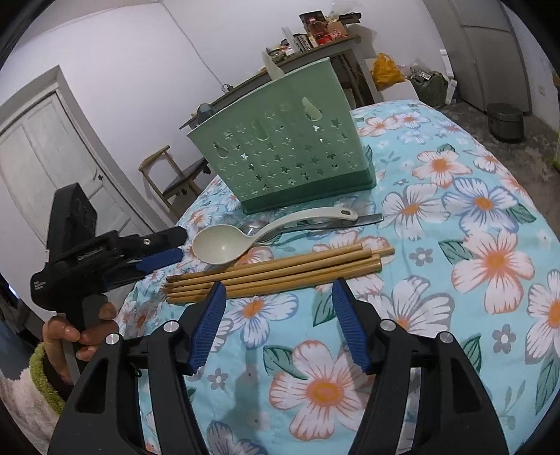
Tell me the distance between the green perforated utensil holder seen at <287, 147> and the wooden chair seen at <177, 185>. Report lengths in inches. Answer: About 55.4in
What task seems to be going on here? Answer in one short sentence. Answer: Someone seems to be using a hand-held gripper to pick up utensils from a table.
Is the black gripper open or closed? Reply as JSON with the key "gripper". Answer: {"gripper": "open"}
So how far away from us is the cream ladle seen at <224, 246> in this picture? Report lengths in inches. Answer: About 9.2in
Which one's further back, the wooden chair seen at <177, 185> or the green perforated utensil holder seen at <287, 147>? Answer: The wooden chair
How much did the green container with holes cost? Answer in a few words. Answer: Can't tell from the photo.
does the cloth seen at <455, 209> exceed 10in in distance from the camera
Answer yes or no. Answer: No
